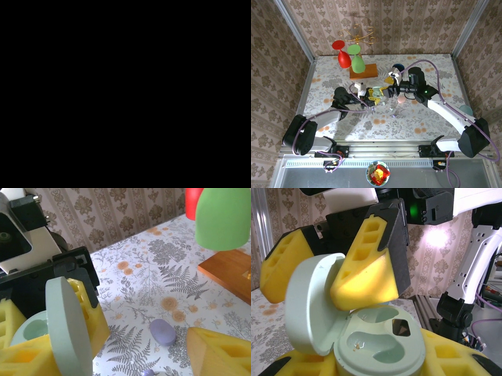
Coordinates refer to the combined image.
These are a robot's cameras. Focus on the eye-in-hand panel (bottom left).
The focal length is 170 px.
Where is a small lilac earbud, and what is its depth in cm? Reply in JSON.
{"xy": [163, 331], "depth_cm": 34.6}
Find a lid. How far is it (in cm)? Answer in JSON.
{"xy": [67, 328], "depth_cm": 7.1}
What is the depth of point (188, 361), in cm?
31.9
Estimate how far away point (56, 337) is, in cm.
6.8
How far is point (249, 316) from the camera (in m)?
0.351
